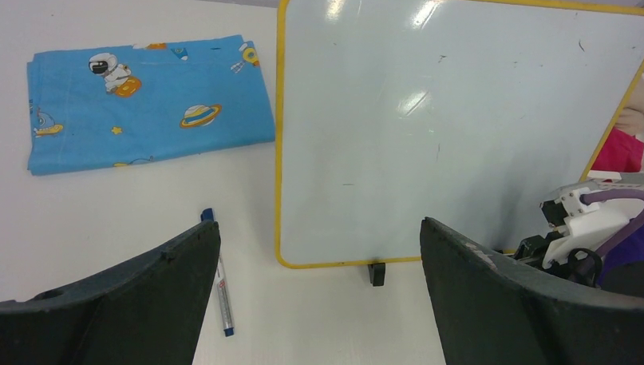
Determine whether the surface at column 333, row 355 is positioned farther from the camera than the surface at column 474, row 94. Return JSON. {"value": true}
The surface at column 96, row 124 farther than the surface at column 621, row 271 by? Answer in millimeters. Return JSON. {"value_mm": 175}
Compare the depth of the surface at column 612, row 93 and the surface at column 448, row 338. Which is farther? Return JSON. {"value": "surface at column 612, row 93"}
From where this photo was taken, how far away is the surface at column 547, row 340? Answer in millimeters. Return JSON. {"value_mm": 64}
